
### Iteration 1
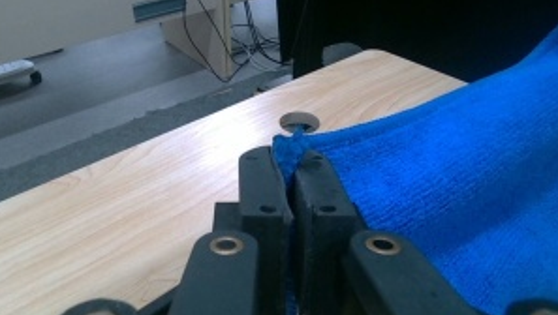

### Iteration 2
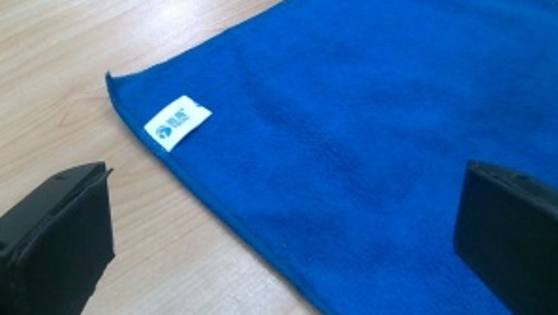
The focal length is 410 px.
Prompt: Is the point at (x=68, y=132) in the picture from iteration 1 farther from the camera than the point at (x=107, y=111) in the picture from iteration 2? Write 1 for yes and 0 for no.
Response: 1

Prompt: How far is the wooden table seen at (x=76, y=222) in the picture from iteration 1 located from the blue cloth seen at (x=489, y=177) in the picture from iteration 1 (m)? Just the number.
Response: 0.34

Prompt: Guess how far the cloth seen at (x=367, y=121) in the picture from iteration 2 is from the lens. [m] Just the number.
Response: 0.23

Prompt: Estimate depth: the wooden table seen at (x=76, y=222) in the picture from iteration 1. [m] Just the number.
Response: 0.36

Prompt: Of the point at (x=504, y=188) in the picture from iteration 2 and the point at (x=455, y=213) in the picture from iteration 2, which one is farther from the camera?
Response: point at (x=455, y=213) in the picture from iteration 2

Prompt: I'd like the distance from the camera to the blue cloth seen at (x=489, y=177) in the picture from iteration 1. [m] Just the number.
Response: 0.15

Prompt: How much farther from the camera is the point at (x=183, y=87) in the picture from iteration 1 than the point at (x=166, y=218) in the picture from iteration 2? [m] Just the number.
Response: 1.52

